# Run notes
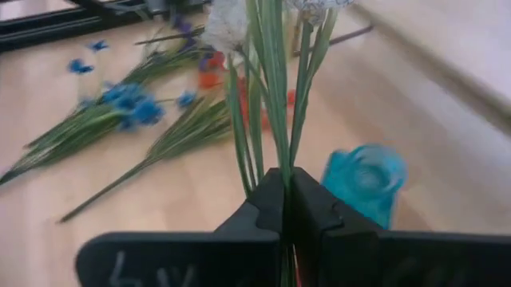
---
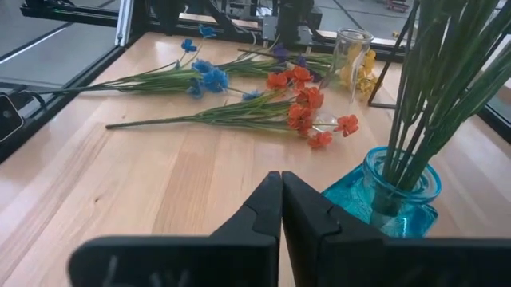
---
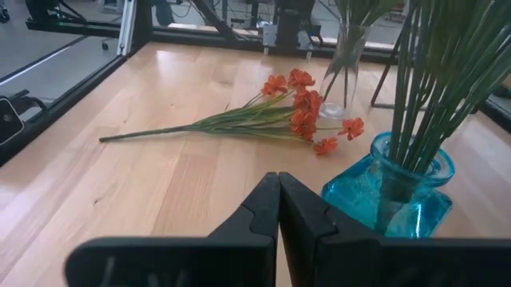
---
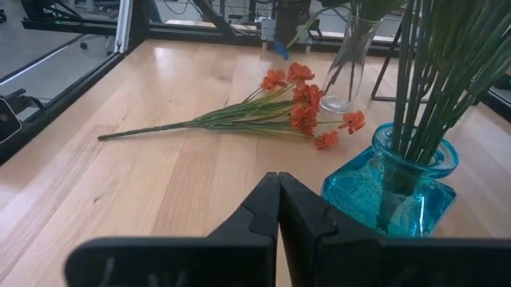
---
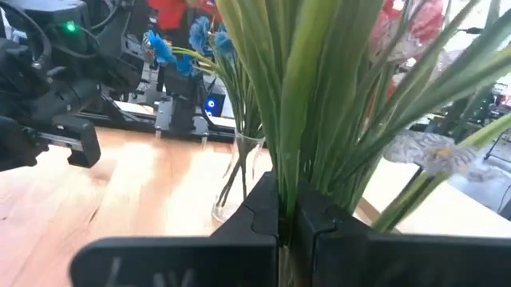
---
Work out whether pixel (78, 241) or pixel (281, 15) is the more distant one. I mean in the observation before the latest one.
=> Pixel (281, 15), by depth.
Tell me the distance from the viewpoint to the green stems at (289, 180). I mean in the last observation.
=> Roughly 9.3 centimetres from the viewpoint.
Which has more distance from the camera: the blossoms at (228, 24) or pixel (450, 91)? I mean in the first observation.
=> Pixel (450, 91), it's more distant.
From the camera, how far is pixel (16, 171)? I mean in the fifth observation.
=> About 37.1 centimetres from the camera.
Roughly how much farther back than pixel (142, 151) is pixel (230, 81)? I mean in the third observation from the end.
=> Close to 17.9 centimetres.
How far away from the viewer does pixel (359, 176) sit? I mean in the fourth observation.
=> Pixel (359, 176) sits about 16.7 centimetres away.
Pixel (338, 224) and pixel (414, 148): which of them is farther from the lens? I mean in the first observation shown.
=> Pixel (414, 148) lies farther out.
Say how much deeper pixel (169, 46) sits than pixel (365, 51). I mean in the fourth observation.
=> 23.3 centimetres more distance.
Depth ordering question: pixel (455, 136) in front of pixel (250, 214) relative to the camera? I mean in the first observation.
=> no
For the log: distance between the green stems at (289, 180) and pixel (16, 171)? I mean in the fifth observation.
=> My estimate is 45.4 centimetres.
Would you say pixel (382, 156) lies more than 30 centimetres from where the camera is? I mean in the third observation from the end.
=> no
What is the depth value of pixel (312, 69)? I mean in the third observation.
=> It's 57.7 centimetres away.
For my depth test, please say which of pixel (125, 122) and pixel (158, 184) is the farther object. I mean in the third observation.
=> The farther one is pixel (125, 122).
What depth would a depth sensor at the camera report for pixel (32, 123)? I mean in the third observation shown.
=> Depth: 32.7 centimetres.
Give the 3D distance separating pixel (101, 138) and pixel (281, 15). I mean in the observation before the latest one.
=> Just about 48.0 centimetres.
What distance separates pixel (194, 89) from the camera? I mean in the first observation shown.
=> It's roughly 42.0 centimetres from the lens.
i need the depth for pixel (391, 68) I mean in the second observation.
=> Depth: 61.6 centimetres.
